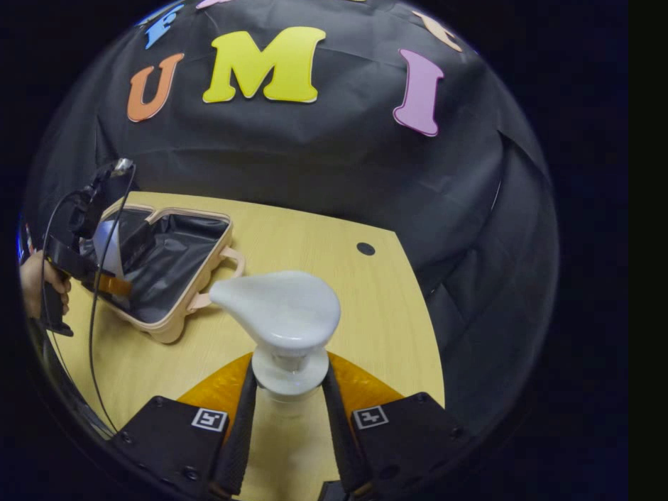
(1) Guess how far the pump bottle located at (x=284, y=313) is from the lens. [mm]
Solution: 73
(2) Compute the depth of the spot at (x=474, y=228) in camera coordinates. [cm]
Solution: 80.6
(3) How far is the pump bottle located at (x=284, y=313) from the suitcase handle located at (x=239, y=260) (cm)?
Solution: 34.3
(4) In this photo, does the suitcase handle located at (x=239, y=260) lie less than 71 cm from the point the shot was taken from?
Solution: yes
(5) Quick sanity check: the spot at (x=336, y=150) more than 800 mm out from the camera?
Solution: no
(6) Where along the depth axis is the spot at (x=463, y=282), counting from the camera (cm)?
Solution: 91.3
